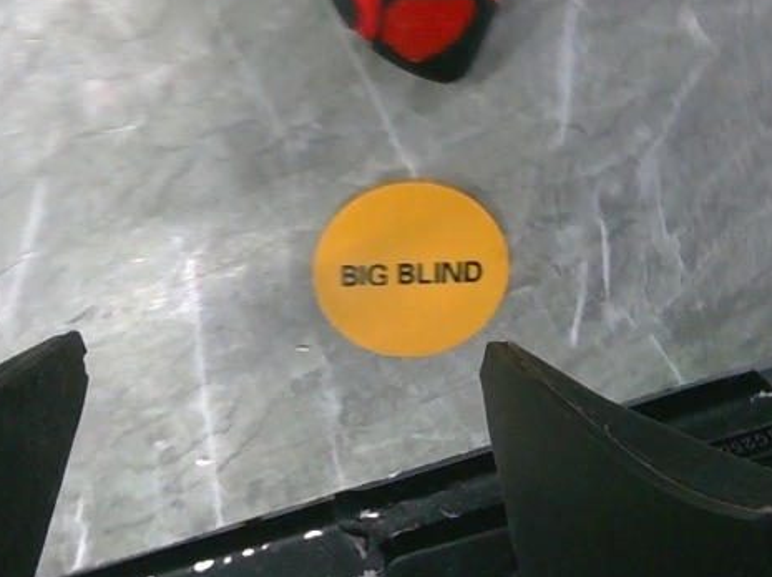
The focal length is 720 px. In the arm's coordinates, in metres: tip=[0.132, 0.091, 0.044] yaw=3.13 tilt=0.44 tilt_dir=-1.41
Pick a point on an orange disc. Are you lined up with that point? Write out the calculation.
Orange disc: at (410, 269)
Going straight down, the gripper lands at: (299, 272)
Error right in the image ≈ 0.028 m
Error up in the image ≈ 0.003 m
Image right, in the arm's axes = (cos(yaw), sin(yaw)) = (cos(3.13), sin(3.13)) = (-1.000, 0.012)
Image up, in the arm's axes = (-sin(yaw), cos(yaw)) = (-0.012, -1.000)
Move = error right × image right + error up × image up = 0.028 × (-1.000, 0.012) + 0.003 × (-0.012, -1.000) = (-0.028, -0.003) m
New position = tip + move = (0.132, 0.091) + (-0.028, -0.003) = (0.104, 0.088) m
Length of the move = √((-0.028)² + (-0.003)²) = 0.028 m
Lined up (within 0.02 m)? 0.028 ≥ 0.02, so no
